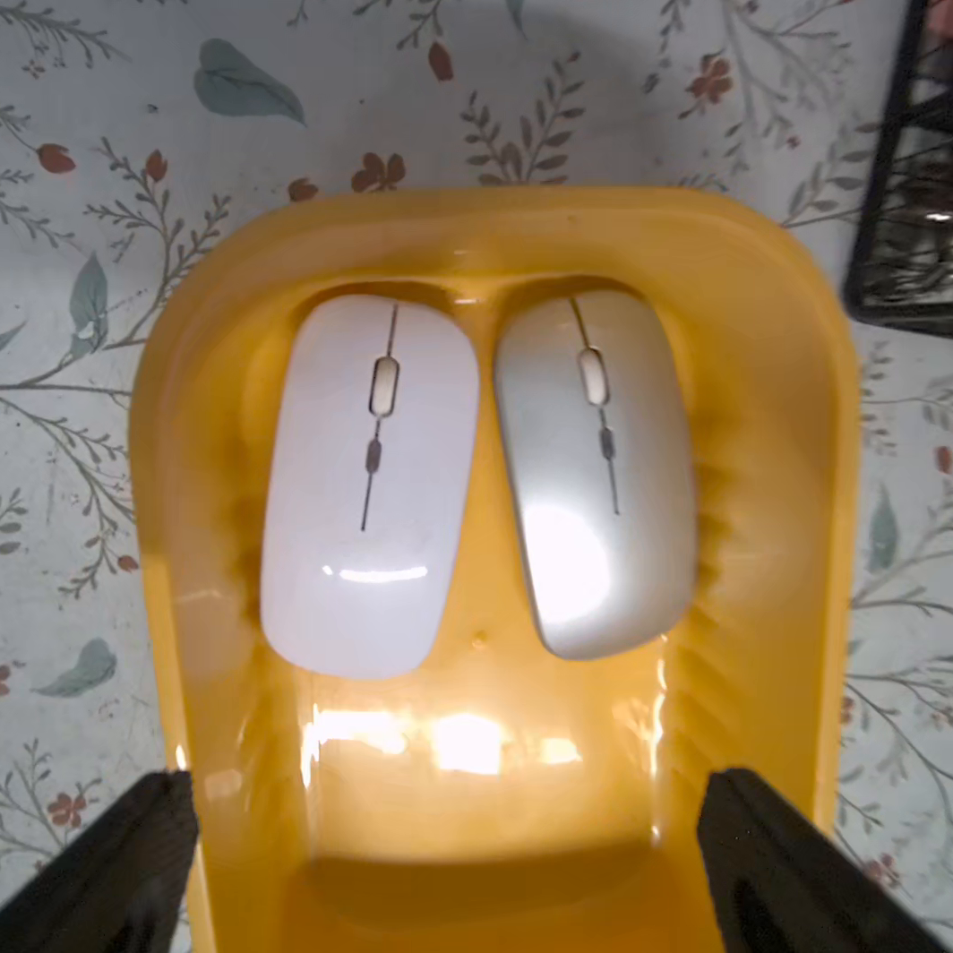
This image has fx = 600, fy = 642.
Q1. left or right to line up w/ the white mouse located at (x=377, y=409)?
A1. Left

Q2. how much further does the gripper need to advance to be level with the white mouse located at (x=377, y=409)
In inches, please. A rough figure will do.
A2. Approximately 3in

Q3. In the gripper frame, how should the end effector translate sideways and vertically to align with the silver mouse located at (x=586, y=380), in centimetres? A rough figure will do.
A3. 4cm to the right; 3cm up

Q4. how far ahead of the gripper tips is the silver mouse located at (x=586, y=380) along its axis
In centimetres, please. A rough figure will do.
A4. Approximately 9cm

